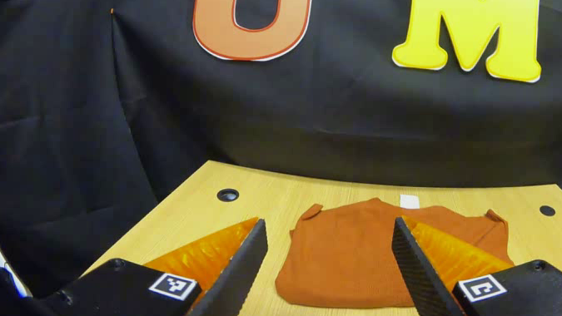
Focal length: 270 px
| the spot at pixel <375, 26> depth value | 41.8 cm. |
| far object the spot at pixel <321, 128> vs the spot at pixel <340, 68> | The spot at pixel <321, 128>. |
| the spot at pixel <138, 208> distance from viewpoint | 74.0 cm. |
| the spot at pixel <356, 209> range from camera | 56.3 cm. |
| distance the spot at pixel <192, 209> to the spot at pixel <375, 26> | 60.2 cm. |
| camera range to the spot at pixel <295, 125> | 56.9 cm. |
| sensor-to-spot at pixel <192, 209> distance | 60.5 cm. |
